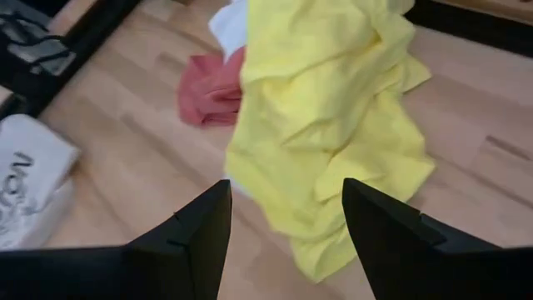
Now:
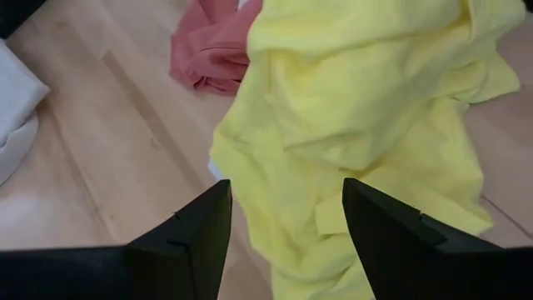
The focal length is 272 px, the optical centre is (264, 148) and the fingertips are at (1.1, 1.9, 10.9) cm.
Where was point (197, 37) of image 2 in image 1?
[198, 86]
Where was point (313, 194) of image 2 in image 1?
[309, 175]
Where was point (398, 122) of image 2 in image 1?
[355, 111]
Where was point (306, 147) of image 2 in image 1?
[296, 138]
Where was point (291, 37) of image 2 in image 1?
[271, 69]
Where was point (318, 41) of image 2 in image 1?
[288, 67]
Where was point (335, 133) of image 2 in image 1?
[312, 122]
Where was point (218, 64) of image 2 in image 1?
[219, 102]
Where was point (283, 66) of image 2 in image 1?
[269, 88]
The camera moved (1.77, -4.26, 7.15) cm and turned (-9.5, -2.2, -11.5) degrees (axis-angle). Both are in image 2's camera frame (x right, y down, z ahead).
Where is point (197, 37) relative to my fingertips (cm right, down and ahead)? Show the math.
Match in image 1: (198, 86)
Lens distortion: small
Without the rotation = (198, 86) rotated by (9.5, 2.2, 11.5) degrees = (224, 25)
Shift in x = 224 − 197 = 27 px
Pixels from centre = 224 − 264 = -40 px
Depth = (focal length × move right − pixels from centre × move ahead) ÷ shift = (272 × 1.77 − (-40) × 7.15) ÷ 27 = (481.44 − (-286)) ÷ 27 = 767.44 ÷ 27 = 28.4 cm
Right of the camera ≈ -7.1 cm
Down from the camera ≈ -11.8 cm
Offset = (right, down, depth) − fingertips = (-7.1, -11.8, 28.4) − (1.1, 1.9, 10.9) = (-8.2, -13.7, 17.5) cm
Would closing now pinch that exact spot? no
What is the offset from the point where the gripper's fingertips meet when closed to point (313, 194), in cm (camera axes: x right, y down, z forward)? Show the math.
Match in image 1: (309, 175)
Lens distortion: small
Without the rotation = (309, 175) rotated by (9.5, 2.2, 11.5) degrees = (318, 140)
Shift in y = 140 − 194 = -54 px
Pixels from centre = 140 − 148 = -8 px
Depth = (focal length × move down − pixels from centre × move ahead) ÷ shift = (272 × (-4.26) − (-8) × 7.15) ÷ (-54) = (-1158.72 − (-57.2)) ÷ (-54) = -1101.52 ÷ (-54) = 20.4 cm
Right of the camera = (x − centre x) × depth ÷ focal length = (313 − 264) × 20.4 ÷ 272 = 3.7 cm
Down from the camera = (y − centre y) × depth ÷ focal length = (194 − 148) × 20.4 ÷ 272 = 3.4 cm
Offset = (right, down, depth) − fingertips = (3.7, 3.4, 20.4) − (1.1, 1.9, 10.9) = (2.6, 1.5, 9.5) cm
Would closing now pinch that exact spot? no
